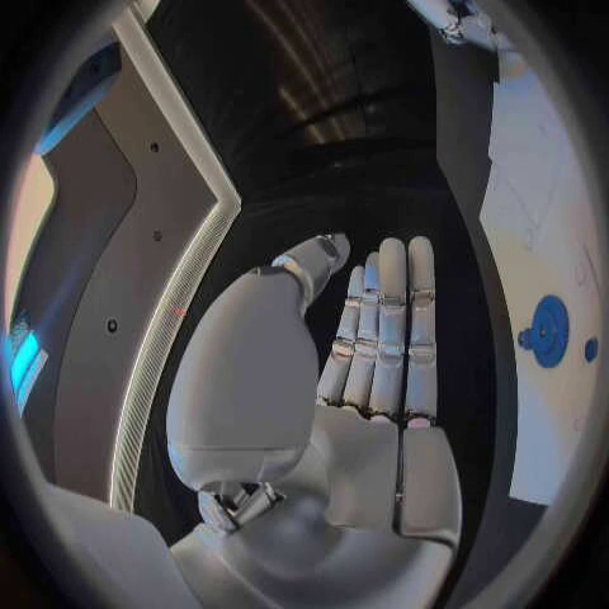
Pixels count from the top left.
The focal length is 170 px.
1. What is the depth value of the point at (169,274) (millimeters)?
1258mm
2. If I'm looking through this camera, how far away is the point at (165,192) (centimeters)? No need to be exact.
111cm
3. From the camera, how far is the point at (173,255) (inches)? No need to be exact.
50in
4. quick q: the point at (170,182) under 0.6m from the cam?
No
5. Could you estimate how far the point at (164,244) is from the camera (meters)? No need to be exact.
1.18m
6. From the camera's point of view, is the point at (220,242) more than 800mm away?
Yes
